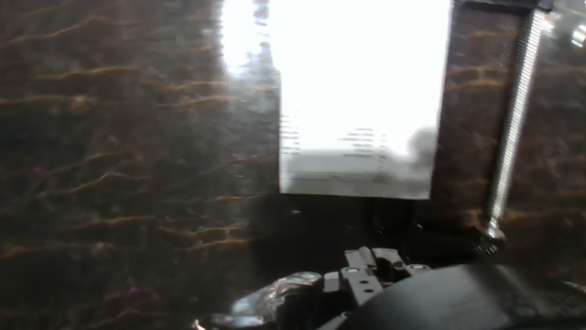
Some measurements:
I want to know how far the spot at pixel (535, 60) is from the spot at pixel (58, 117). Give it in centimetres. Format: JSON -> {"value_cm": 46.7}
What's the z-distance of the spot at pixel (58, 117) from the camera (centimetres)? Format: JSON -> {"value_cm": 40.5}
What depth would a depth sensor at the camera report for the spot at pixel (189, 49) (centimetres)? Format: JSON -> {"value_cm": 39.7}
